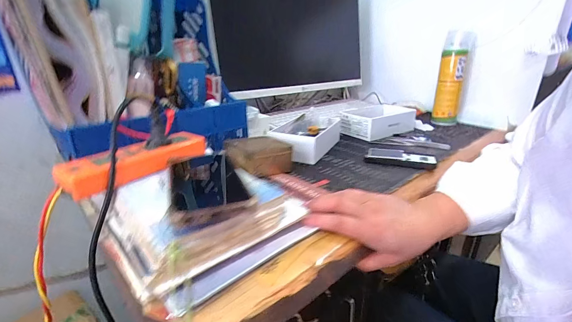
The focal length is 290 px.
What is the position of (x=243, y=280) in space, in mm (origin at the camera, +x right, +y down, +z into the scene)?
(-40, 112, 272)

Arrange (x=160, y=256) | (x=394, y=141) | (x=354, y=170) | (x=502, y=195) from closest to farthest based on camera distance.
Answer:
(x=160, y=256) < (x=502, y=195) < (x=354, y=170) < (x=394, y=141)

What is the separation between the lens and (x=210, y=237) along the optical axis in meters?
0.271

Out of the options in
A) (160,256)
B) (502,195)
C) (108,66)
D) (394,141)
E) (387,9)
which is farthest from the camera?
(387,9)

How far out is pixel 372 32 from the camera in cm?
96.7

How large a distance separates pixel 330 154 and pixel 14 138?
61.3 cm

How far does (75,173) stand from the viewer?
12.39 inches

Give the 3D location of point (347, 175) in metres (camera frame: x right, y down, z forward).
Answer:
(0.106, 0.024, 0.497)

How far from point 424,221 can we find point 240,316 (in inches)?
9.26

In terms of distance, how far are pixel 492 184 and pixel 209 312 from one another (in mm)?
386

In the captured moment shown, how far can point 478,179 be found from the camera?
0.403 metres

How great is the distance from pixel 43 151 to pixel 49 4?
0.345 m

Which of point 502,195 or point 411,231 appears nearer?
point 411,231

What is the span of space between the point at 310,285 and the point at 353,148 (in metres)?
0.386

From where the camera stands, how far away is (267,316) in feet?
0.833

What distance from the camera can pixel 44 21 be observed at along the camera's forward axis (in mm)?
373

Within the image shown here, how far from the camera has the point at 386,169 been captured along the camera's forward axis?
51.5cm

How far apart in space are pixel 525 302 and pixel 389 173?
0.269 m

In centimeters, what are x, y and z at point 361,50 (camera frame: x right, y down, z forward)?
(26.9, -39.2, 102.8)

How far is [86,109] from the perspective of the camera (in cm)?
41.5

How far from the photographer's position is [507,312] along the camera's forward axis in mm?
269

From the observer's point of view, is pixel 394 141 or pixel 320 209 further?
pixel 394 141

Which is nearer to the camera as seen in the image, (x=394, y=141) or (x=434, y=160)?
(x=434, y=160)
